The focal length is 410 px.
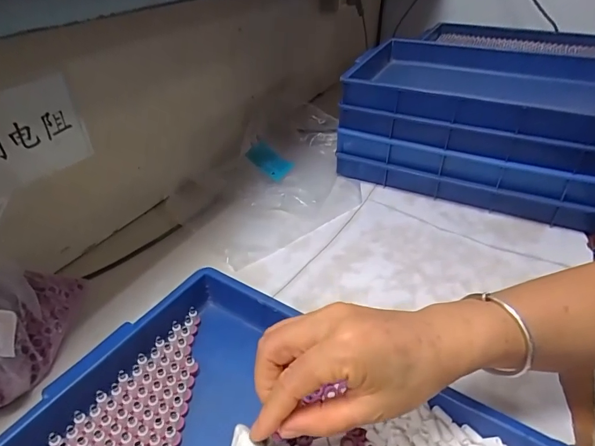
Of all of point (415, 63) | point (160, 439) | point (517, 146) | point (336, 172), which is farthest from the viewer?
point (415, 63)

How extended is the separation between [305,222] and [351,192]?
11.5cm

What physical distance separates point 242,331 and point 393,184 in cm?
36.2

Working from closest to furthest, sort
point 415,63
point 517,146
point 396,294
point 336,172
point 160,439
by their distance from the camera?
point 160,439 < point 396,294 < point 517,146 < point 336,172 < point 415,63

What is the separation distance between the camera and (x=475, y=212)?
2.017ft

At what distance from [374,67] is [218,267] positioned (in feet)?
1.523

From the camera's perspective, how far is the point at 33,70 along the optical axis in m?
0.416

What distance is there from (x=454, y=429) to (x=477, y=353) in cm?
11.1

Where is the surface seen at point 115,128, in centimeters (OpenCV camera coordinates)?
(-24.9, -13.0, 55.2)

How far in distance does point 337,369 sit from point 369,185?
48.5 cm

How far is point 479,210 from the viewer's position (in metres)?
0.618

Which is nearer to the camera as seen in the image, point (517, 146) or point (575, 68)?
point (517, 146)

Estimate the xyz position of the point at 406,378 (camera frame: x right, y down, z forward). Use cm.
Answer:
(6.3, 8.9, 23.8)

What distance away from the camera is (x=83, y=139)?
19.24 inches

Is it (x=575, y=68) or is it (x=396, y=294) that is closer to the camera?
(x=396, y=294)

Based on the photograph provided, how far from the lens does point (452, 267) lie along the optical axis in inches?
20.65

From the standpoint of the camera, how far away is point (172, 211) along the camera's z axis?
2.059ft

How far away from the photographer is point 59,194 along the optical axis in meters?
0.487

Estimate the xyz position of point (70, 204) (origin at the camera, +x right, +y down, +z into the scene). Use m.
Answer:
(-0.282, -0.023, 0.504)

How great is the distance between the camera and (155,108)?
1.995 ft

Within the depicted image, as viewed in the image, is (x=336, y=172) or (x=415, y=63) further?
(x=415, y=63)

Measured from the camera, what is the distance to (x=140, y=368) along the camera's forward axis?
14.93 inches

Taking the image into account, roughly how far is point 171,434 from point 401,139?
0.484 m
